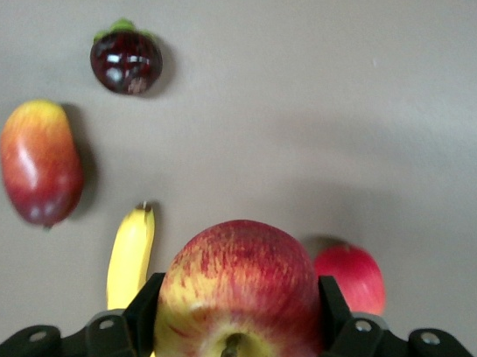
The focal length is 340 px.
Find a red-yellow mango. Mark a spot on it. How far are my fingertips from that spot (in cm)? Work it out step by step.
Where the fingertips would meet: pixel (243, 299), depth ~ 16.4 cm
Red-yellow mango: pixel (38, 163), depth ~ 30.0 cm
Ahead = object depth - fingertip depth = 30.0 - 16.4 = 13.6 cm
Right of the fingertips ~ -19.1 cm
Down from the fingertips ~ -6.9 cm
Distance = sqrt(ahead**2 + right**2 + down**2) = sqrt(13.6**2 + (-19.1)**2 + (-6.9)**2) = 24.4 cm
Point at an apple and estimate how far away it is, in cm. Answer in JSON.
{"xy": [241, 294], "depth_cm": 12.0}
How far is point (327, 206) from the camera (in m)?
0.366
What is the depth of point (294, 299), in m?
0.124
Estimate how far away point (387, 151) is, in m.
0.355
